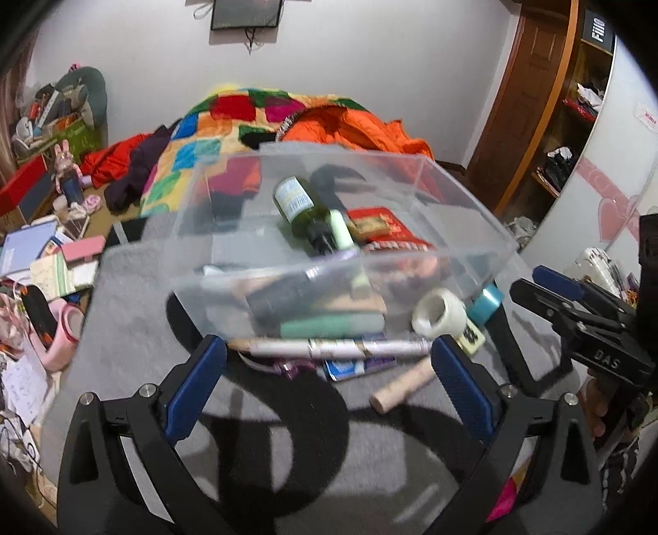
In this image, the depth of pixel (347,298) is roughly 15.9 cm.
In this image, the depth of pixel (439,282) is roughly 17.9 cm.
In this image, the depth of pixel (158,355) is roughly 14.4 cm.
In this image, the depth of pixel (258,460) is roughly 11.0 cm.
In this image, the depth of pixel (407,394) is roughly 14.3 cm.
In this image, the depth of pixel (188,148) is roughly 54.8 cm.
